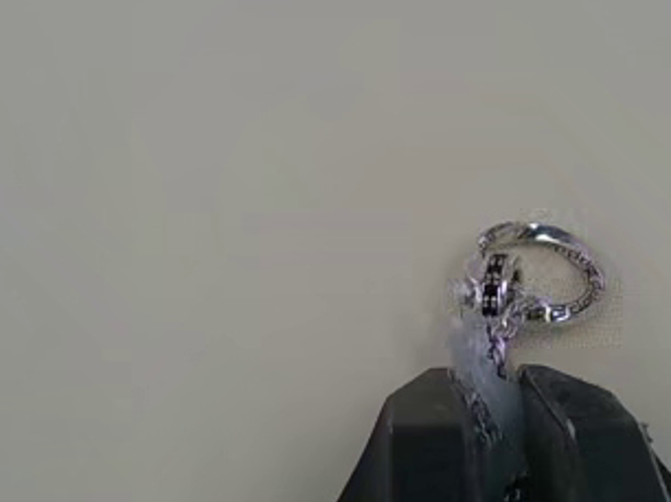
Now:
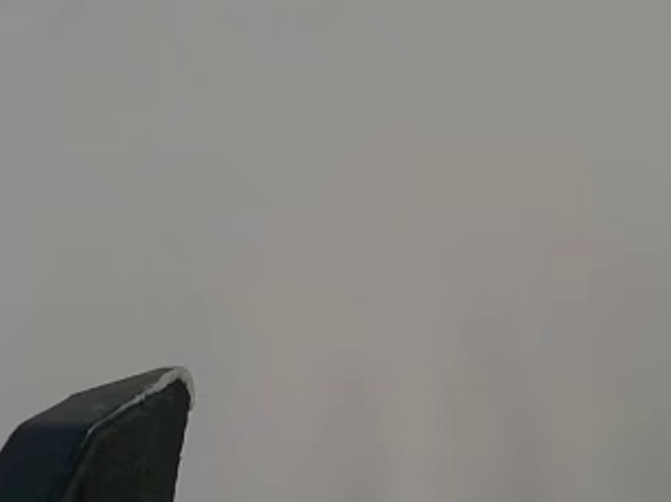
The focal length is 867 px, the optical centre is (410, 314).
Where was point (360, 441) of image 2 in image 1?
out of view
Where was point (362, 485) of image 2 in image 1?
out of view
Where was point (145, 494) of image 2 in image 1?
on the gripper
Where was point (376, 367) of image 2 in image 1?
out of view
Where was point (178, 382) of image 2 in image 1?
on the gripper
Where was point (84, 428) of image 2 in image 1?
on the gripper
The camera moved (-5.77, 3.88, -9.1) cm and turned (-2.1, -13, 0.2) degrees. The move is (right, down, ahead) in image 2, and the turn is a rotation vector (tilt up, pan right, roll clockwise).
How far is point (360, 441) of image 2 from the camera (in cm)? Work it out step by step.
Same point in image 1: out of view, so can't triangulate
Depth ≈ 17.8 cm
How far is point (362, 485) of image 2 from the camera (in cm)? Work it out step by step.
Same point in image 1: out of view, so can't triangulate
Depth ≈ 17.3 cm
